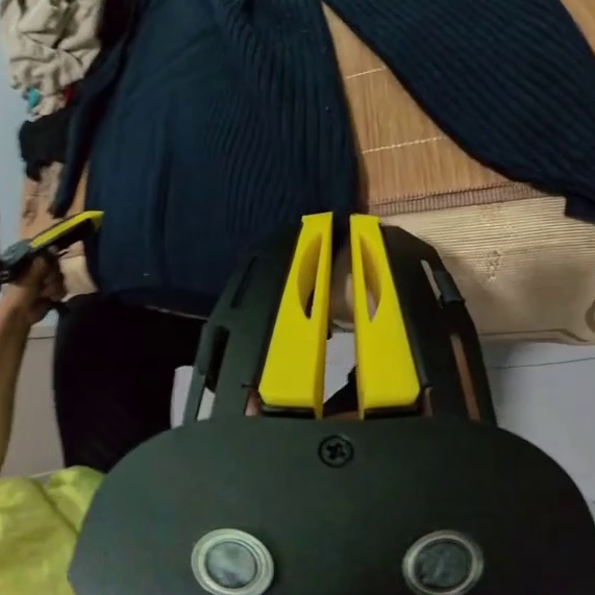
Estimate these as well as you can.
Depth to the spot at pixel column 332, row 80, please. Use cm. roughly 18.4 centimetres
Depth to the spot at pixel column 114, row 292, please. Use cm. roughly 44.3 centimetres
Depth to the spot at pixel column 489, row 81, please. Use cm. roughly 12.1 centimetres
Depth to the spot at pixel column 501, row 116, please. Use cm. roughly 12.3 centimetres
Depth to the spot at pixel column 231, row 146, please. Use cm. roughly 25.0 centimetres
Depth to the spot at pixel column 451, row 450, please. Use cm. roughly 4.8 centimetres
